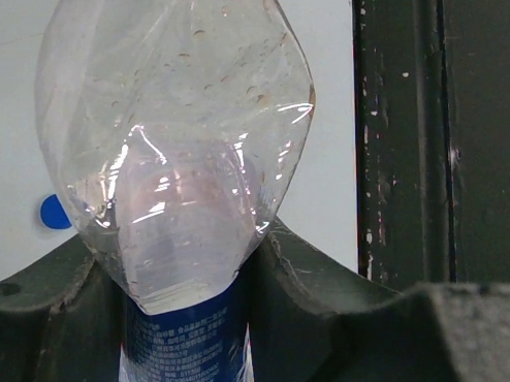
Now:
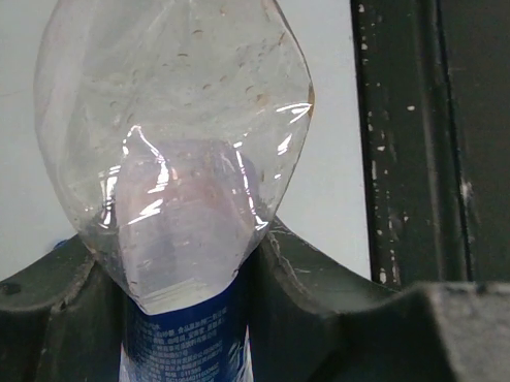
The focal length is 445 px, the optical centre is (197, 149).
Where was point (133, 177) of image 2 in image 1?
moved
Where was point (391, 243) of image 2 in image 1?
[379, 205]
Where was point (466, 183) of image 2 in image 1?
[453, 150]
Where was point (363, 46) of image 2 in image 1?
[362, 11]
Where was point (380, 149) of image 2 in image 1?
[373, 113]
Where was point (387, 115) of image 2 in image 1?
[382, 80]
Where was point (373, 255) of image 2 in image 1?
[360, 217]
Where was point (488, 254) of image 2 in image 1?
[470, 217]
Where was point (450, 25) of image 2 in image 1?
out of view
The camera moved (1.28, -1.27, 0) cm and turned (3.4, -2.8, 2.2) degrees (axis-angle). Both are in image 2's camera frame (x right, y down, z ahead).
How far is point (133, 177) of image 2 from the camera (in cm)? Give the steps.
Match in image 1: it moved, so can't triangulate
Depth by eye ≈ 8.2 cm
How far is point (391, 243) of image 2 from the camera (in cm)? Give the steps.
Match in image 1: (379, 205)
Lens distortion: small
Without the rotation = (379, 205) rotated by (-3.4, 2.8, -2.2) degrees = (409, 226)
Parallax in x = 409 - 391 = 18 px
Pixels from centre = 409 - 197 = 212 px
Depth = (focal length * move right - pixels from centre * move ahead) / parallax = (445 * 1.28 - 212 * 0) / 18 = (569.6 - 0) / 18 = 569.6 / 18 = 31.6 cm
